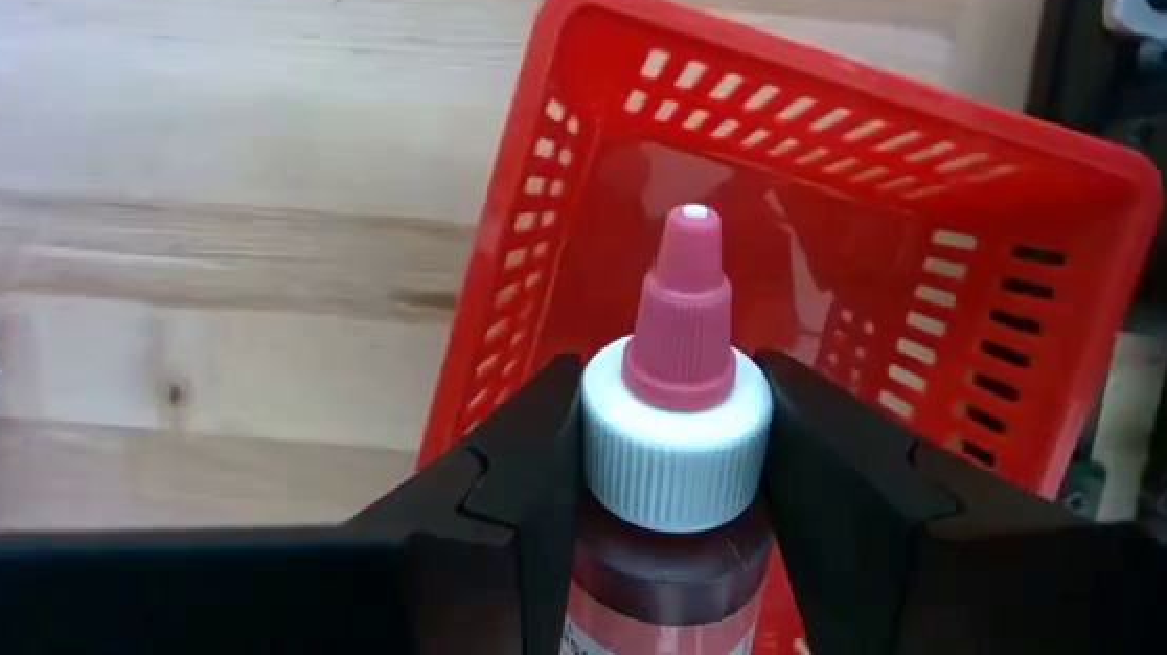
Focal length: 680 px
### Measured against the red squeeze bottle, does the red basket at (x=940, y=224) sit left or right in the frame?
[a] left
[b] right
b

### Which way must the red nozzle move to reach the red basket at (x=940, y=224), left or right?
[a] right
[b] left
a

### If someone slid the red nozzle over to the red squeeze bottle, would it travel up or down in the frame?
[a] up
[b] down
b

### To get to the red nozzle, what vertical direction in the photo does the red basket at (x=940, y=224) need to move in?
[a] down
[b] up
a

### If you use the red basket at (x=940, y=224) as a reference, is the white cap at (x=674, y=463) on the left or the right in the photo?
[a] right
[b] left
b

